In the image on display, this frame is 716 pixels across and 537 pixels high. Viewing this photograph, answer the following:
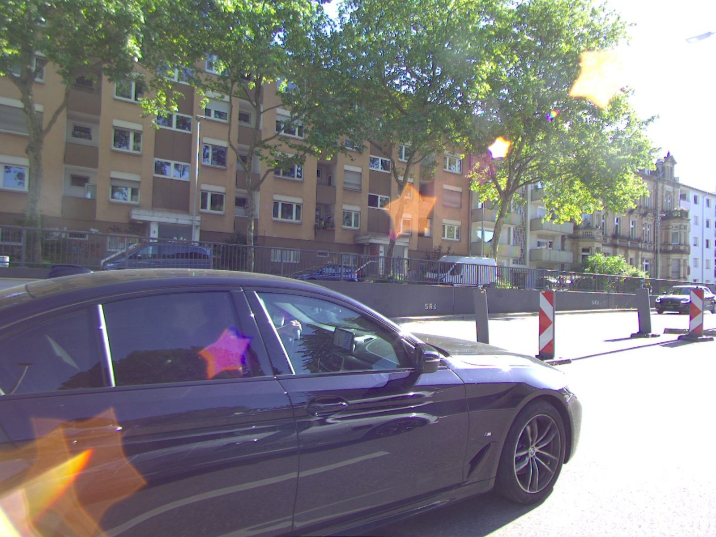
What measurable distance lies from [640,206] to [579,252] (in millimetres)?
12648

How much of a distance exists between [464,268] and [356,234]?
781cm

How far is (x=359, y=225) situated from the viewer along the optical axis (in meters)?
32.4

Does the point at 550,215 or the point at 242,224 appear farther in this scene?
the point at 550,215

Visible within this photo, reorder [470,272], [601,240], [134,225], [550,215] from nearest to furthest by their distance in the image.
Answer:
[134,225] → [470,272] → [550,215] → [601,240]

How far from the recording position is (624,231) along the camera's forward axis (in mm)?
52871

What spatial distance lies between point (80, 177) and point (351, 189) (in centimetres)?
1713

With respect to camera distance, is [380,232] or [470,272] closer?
[470,272]

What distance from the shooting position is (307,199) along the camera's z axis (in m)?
30.1

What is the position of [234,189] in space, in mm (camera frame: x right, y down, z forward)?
(-8171, -5015, 28806)

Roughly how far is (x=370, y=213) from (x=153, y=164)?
51.1 ft

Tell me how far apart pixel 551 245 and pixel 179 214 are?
3612 cm

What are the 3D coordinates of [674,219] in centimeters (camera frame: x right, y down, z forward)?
(3870, -568, 5575)

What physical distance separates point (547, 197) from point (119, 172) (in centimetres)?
3040

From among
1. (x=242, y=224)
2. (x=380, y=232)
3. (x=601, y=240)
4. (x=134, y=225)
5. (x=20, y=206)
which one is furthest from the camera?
(x=601, y=240)

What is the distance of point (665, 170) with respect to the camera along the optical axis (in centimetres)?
5840

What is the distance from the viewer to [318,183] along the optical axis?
30599mm

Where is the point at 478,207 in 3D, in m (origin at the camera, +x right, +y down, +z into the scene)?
(10.14, -4.93, 37.75)

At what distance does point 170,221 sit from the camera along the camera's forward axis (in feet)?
76.9

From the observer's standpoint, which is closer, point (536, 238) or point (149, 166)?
point (149, 166)

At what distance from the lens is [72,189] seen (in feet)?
78.6

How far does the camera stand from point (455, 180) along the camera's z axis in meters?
37.7

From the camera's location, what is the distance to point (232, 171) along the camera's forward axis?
27.3 m
